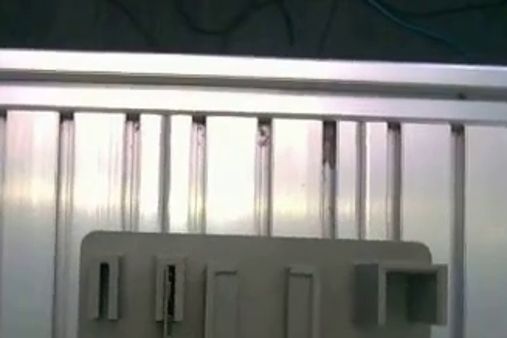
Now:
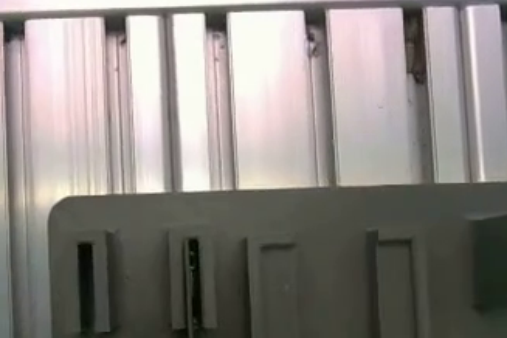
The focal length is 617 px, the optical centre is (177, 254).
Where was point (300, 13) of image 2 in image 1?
[254, 119]
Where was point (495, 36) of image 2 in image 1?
[382, 142]
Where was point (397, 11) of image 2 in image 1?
[319, 122]
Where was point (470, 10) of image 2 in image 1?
[368, 124]
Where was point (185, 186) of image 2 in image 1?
[171, 228]
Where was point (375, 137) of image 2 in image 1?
[298, 204]
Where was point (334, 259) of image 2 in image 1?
[262, 283]
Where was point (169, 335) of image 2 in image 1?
[153, 323]
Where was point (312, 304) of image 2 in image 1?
[246, 310]
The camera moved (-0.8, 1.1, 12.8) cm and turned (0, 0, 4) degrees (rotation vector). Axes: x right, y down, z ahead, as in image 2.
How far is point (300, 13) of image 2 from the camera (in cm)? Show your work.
Match in image 1: (254, 119)
Lens distortion: small
Corrected for the turn = (254, 119) rotated by (0, 0, -4) degrees = (244, 114)
Parallax in y = 114 − 13 = 101 px
Pixels from centre = 114 − 254 = -140 px
Depth = (focal length × move down − pixels from centre × move ahead) / parallax = (617 × 1.1 − (-140) × 12.8) / 101 = (678.7 − (-1792)) / 101 = 2470.7 / 101 = 24.5 cm
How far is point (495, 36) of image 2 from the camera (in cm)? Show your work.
Match in image 1: (382, 142)
Lens distortion: small
Corrected for the turn = (382, 142) rotated by (0, 0, -4) degrees = (374, 128)
Parallax in x = 374 − 495 = -121 px
Pixels from centre = 374 − 177 = 197 px
Depth = (focal length × move right − pixels from centre × move ahead) / parallax = (617 × (-0.8) − 197 × 12.8) / (-121) = (-493.6 − 2521.6) / (-121) = -3015.2 / (-121) = 24.9 cm
